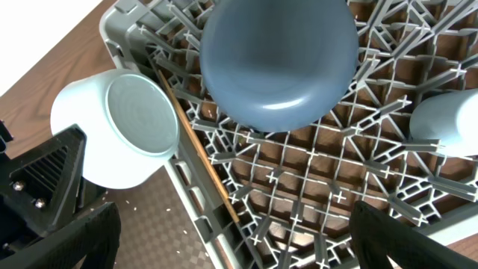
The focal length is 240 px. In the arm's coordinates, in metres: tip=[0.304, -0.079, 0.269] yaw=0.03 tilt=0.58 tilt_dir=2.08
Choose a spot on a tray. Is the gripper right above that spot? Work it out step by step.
Tray: pixel (294, 175)
Going straight down, the gripper lands at: (291, 172)
Gap right in the image ≈ 0.005 m
Gap up in the image ≈ -0.004 m
Image right, in the arm's axes = (cos(yaw), sin(yaw)) = (cos(0.03), sin(0.03)) = (1.000, 0.030)
Image up, in the arm's axes = (-sin(yaw), cos(yaw)) = (-0.030, 1.000)
Move = gap right * image right + gap up * image up = 0.005 * (1.000, 0.030) + (-0.004) * (-0.030, 1.000) = (0.005, -0.004) m
Target = tip + move = (0.304, -0.079) + (0.005, -0.004) = (0.309, -0.083) m
Length of the move = sqrt(0.005^2 + (-0.004)^2) = 0.006 m
Lined up (within 0.02 m)? 0.006 < 0.02, so yes
